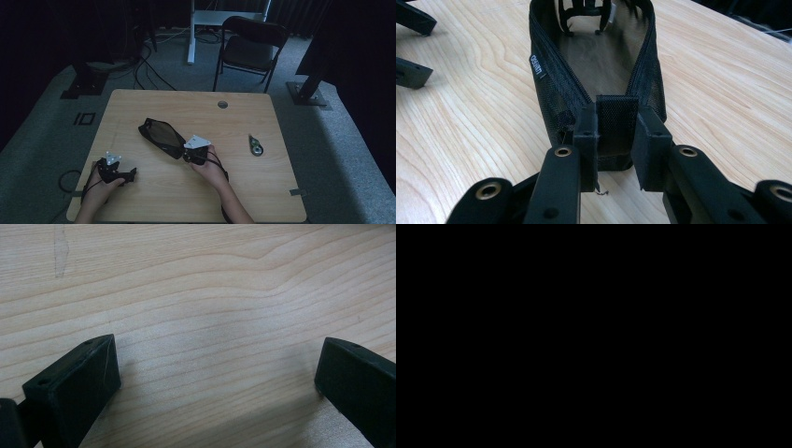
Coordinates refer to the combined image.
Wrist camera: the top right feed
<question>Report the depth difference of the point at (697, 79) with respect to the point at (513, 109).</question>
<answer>2.0 inches</answer>
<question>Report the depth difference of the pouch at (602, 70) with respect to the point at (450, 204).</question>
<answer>3.9 inches</answer>
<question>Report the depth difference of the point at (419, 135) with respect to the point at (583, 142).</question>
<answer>3.4 inches</answer>
